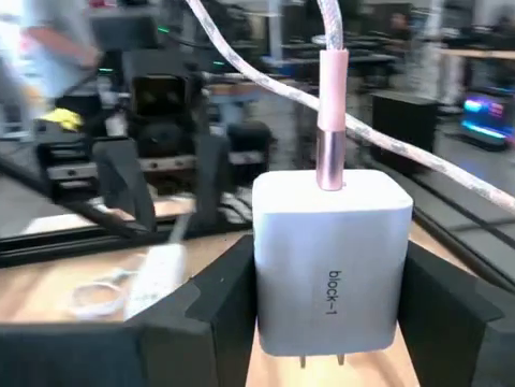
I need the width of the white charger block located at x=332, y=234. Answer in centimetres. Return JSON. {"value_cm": 3.7}
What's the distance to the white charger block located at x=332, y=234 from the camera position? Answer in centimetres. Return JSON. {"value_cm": 8.3}
